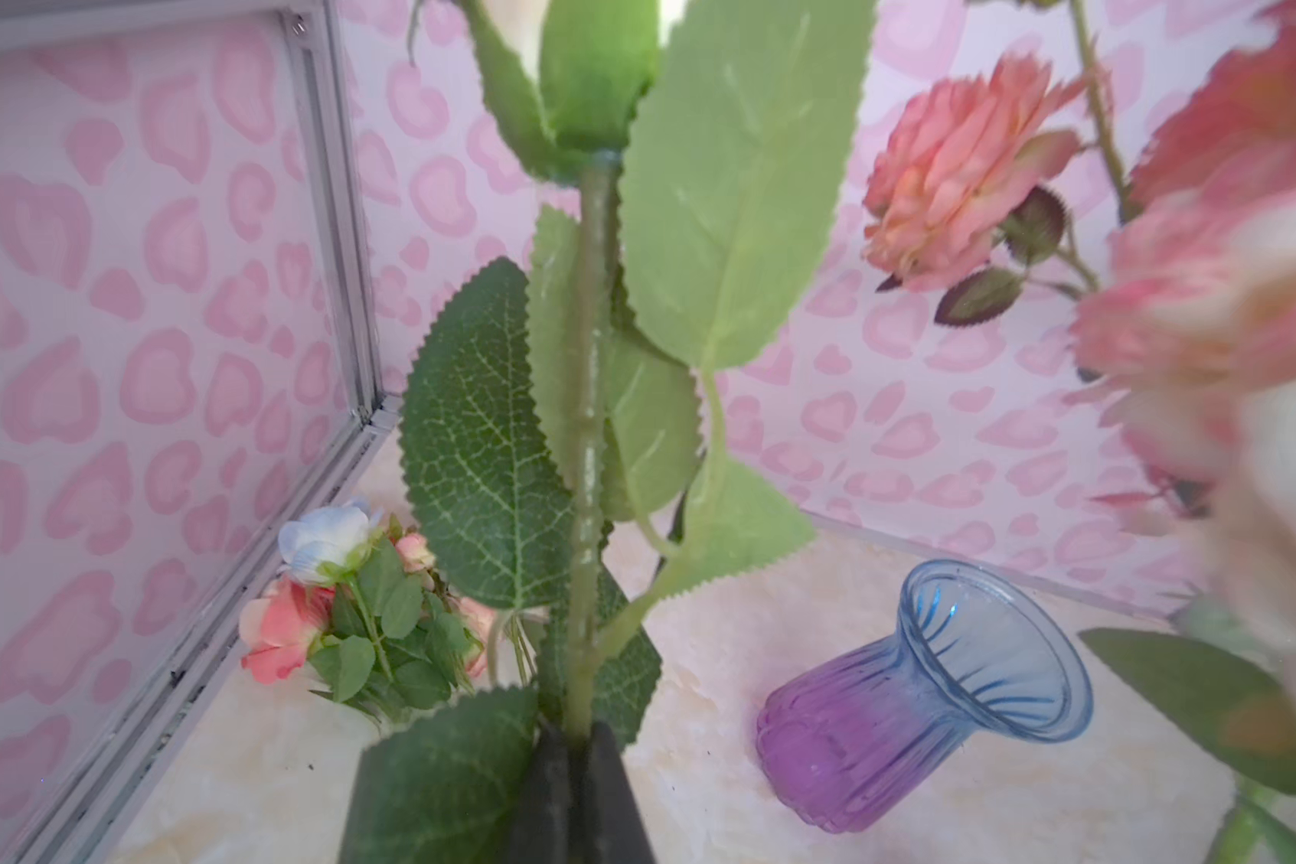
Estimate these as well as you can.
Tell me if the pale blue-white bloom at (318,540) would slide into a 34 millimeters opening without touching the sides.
No.
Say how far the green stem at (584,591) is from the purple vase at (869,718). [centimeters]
Around 35.5 centimeters.
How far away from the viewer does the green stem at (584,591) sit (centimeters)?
Around 8.4 centimeters.
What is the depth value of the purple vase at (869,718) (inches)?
Around 13.5 inches.
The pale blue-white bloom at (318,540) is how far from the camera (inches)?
Around 15.8 inches.
